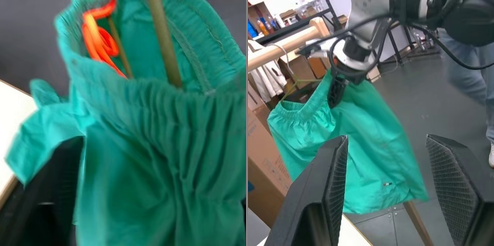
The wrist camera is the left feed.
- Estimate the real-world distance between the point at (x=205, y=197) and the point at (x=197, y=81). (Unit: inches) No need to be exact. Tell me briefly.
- I get 4 inches.
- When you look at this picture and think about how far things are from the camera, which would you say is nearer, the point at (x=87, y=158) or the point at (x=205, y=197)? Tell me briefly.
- Looks like the point at (x=205, y=197).
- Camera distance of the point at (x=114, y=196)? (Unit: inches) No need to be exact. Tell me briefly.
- It's 3 inches away.
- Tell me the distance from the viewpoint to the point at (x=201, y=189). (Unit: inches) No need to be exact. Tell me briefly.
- Roughly 3 inches from the viewpoint.
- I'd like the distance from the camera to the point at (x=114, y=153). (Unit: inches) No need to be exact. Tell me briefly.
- It's about 4 inches away.
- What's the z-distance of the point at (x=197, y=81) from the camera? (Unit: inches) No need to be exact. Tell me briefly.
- About 6 inches.
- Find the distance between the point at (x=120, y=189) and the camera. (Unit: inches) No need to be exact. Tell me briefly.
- About 3 inches from the camera.
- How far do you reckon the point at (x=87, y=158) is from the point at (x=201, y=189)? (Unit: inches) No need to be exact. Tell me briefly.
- About 2 inches apart.
